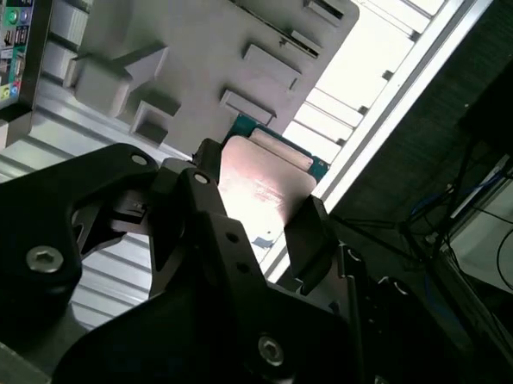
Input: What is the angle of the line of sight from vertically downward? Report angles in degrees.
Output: 30 deg
